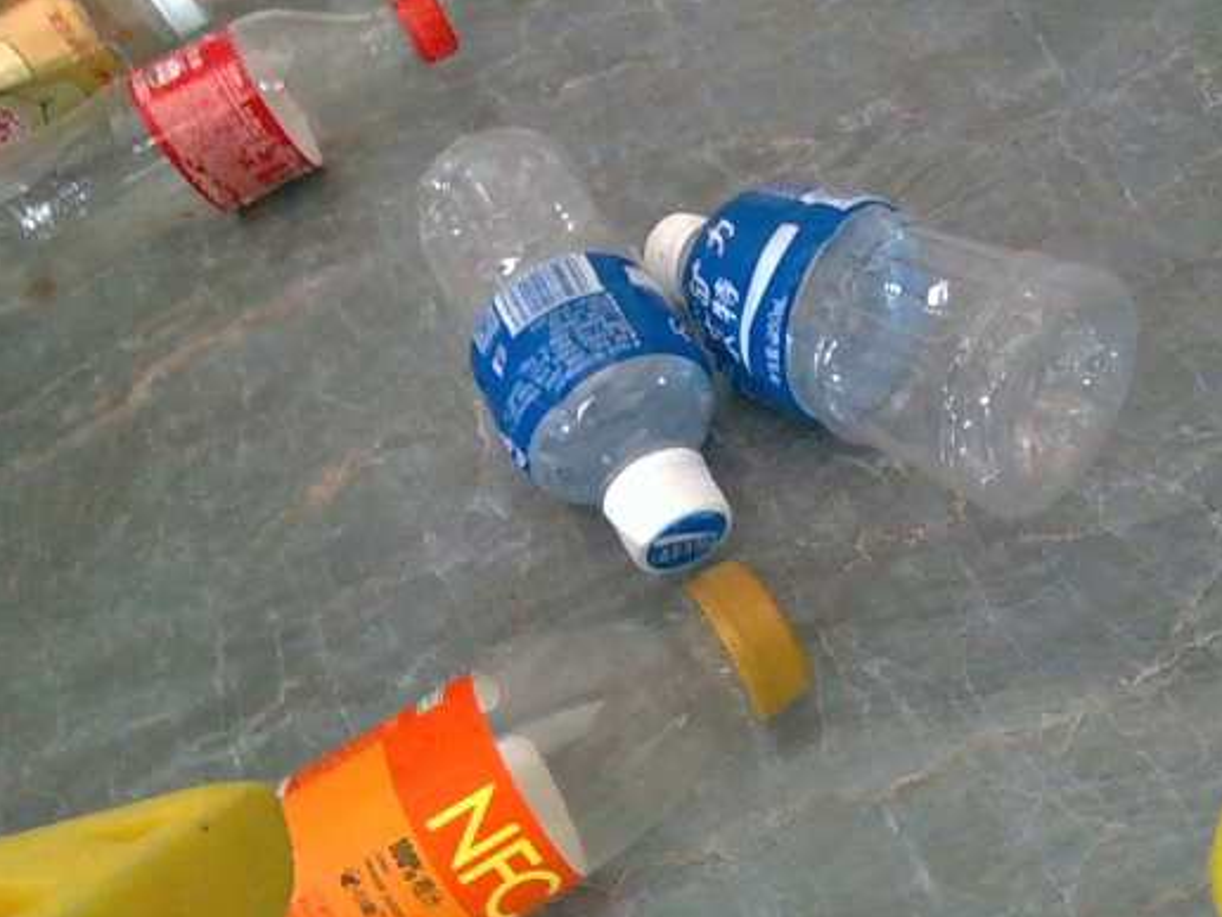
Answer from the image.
Suppose you stand behind the camera facing the same way. Which shoulder, right or left, is the red-and-white label seen at (x=209, y=119) closer to?
left
Would the orange label seen at (x=425, y=854) be on the left or right hand side of a person facing the camera head-on?
right
If a robot asked for the item further right, in the camera's view, chose wrongly, which did it take, the orange label seen at (x=425, y=854) or the red-and-white label seen at (x=209, y=119)?
the red-and-white label
